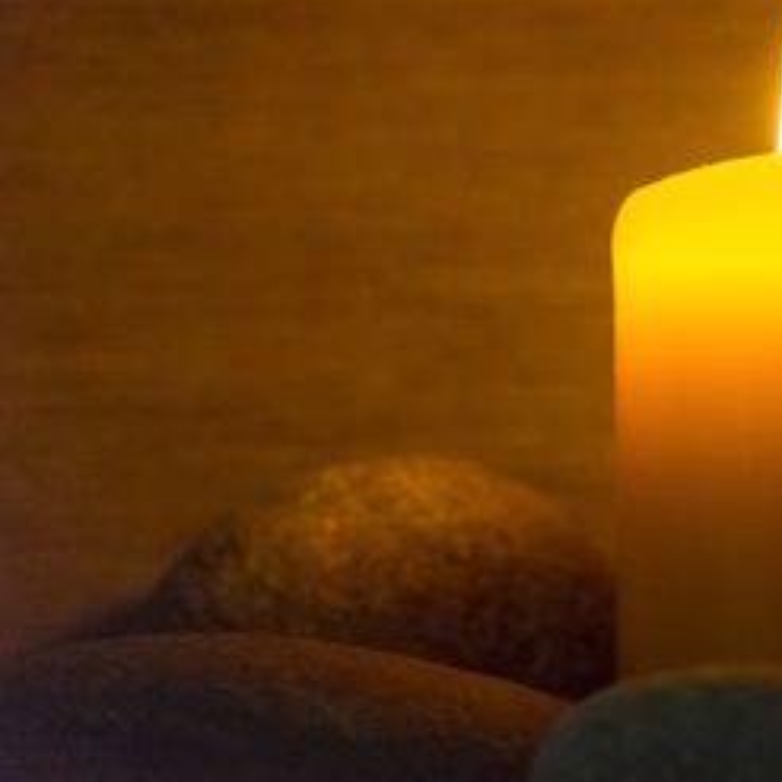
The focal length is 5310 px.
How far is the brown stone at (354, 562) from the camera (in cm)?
99.0
